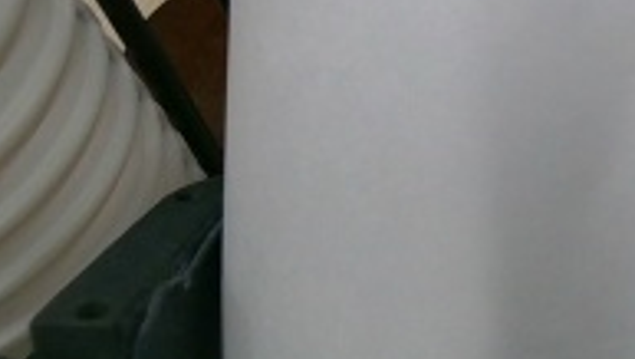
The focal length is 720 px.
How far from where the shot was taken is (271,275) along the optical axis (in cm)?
6.8

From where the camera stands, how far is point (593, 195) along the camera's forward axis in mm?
51

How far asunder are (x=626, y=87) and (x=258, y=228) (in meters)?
0.036

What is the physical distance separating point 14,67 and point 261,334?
8.5cm

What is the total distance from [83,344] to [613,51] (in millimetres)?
51

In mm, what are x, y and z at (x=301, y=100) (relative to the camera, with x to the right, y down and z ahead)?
(-1, -7, 64)

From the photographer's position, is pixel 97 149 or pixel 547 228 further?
pixel 97 149

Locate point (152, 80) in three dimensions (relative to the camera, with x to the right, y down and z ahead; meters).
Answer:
(-0.037, -0.023, 0.175)

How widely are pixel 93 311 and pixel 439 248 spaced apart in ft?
0.110

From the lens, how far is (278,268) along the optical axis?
6.7 cm

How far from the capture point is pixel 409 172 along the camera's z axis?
0.188 ft

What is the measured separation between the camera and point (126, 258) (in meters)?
0.080

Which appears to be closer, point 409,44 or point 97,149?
point 409,44

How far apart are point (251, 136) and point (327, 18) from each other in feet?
0.049

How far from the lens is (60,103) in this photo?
143 millimetres

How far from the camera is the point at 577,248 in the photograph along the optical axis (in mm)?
51

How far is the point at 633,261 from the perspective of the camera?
0.164ft

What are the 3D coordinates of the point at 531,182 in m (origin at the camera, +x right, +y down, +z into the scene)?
(0.016, 0.000, 0.053)

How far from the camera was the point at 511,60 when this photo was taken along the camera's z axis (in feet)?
0.176

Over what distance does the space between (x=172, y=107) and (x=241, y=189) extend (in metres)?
0.114
